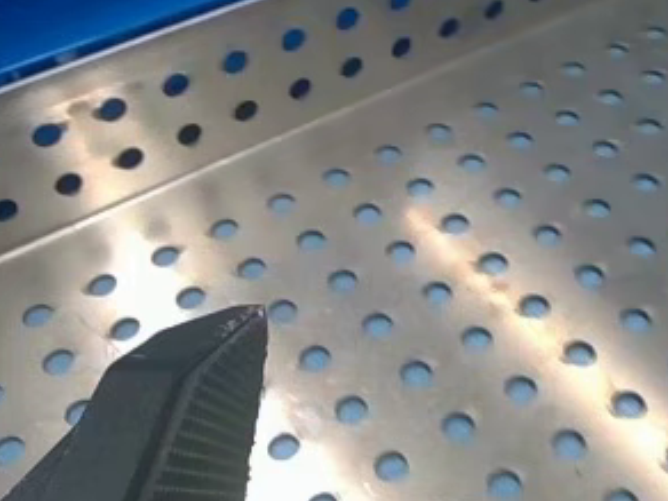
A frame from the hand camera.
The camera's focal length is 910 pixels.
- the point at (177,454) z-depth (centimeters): 7
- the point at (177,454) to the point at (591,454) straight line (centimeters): 13
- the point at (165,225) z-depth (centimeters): 23
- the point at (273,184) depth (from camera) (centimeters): 24
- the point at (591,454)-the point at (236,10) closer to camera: point at (591,454)
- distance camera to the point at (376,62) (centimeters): 25
